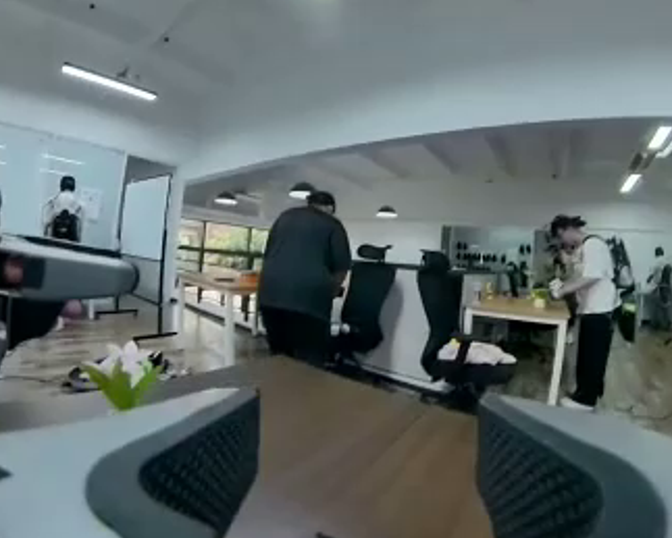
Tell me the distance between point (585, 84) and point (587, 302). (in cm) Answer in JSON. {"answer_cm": 163}
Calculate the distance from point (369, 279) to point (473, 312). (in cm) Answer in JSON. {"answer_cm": 85}
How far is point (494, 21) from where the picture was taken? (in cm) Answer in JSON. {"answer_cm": 195}
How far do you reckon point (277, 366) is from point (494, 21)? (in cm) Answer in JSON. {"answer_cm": 294}
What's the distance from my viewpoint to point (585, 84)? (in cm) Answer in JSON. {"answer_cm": 158}
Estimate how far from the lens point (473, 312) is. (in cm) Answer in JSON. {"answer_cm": 221}
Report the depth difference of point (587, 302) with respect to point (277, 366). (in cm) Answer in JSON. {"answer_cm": 116}
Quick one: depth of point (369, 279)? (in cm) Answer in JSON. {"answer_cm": 250}
